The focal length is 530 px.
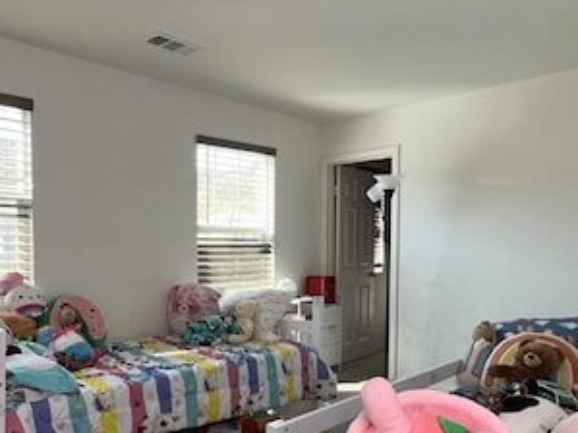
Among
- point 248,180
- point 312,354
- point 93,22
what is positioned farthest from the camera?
point 248,180

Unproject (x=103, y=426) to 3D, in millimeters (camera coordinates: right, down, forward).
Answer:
(-817, 919, 2193)

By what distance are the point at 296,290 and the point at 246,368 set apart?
1802mm

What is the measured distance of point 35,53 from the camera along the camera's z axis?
302cm

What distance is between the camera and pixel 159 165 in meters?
3.61

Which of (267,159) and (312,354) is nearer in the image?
(312,354)

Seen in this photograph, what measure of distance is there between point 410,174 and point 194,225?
1.76 meters

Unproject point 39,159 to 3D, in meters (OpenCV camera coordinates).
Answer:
(-1.45, -0.33, 3.00)

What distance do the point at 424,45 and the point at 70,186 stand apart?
2184mm

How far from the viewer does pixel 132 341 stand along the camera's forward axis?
10.8 ft

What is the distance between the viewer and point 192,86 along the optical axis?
3751 mm

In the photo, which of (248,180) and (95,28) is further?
(248,180)

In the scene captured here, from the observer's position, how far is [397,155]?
4394mm

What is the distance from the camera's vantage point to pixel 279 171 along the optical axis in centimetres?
452

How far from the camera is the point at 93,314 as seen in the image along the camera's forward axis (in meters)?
2.99

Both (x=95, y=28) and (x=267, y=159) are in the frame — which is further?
(x=267, y=159)

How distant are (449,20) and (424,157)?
158 cm

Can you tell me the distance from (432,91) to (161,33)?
202 cm

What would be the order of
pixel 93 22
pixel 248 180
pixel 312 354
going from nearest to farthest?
1. pixel 93 22
2. pixel 312 354
3. pixel 248 180

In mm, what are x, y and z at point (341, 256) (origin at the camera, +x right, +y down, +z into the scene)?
(466, 379, 4930)

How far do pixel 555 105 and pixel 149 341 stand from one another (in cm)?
301

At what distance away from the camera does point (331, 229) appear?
16.0 ft

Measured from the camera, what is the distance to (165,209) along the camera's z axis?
3.62 metres
